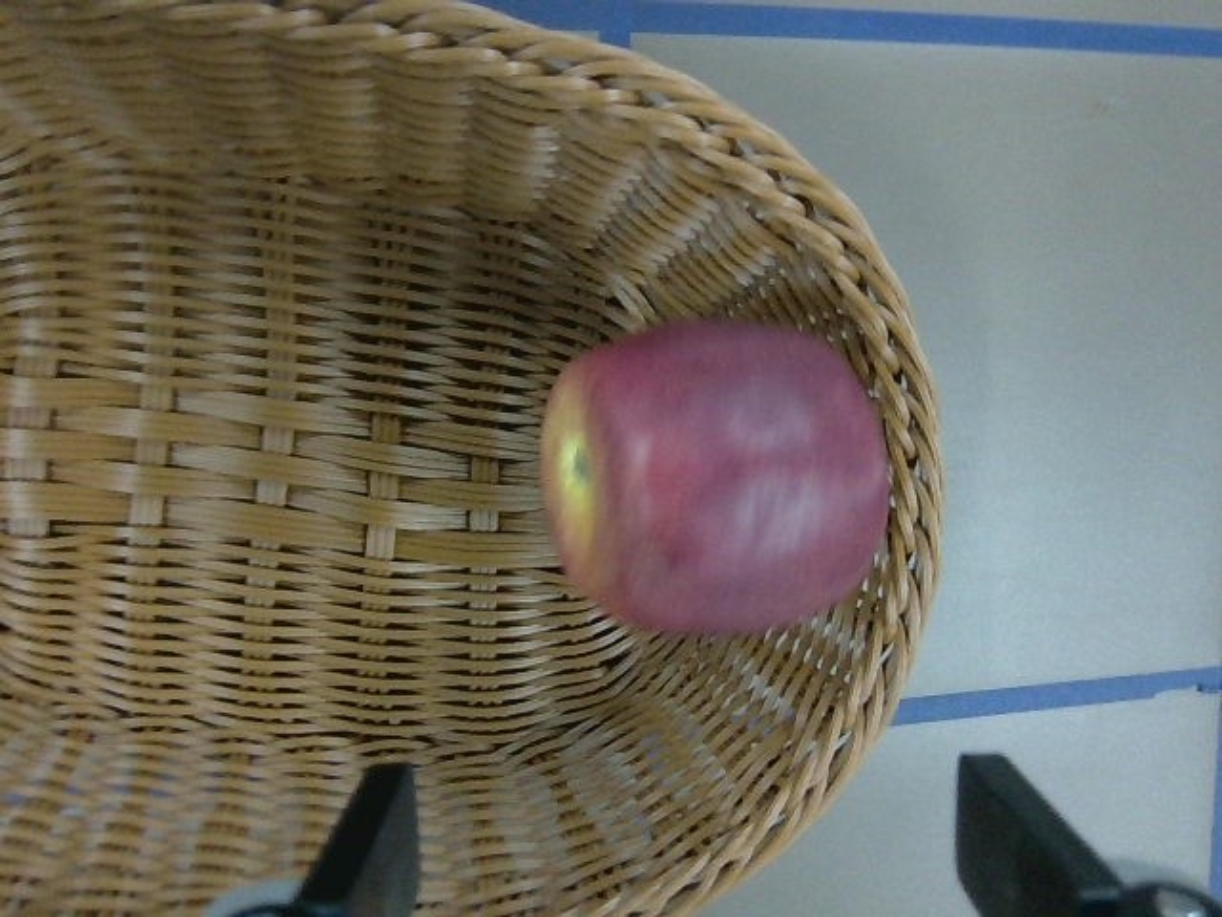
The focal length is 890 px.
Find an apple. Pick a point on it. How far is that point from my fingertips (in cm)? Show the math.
Where the fingertips would meet: pixel (680, 778), depth ≈ 16.0 cm
Apple: pixel (715, 415), depth ≈ 22.0 cm
Forward = object depth − fingertip depth = 22.0 − 16.0 = 6.0 cm
Right of the fingertips ≈ 1.3 cm
Down from the fingertips ≈ -6.8 cm
Distance = √(forward² + right² + down²) = √(6.0² + 1.3² + (-6.8)²) = 9.2 cm
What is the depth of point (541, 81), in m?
0.21
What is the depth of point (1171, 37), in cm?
31.5
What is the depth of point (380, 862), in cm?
12.4
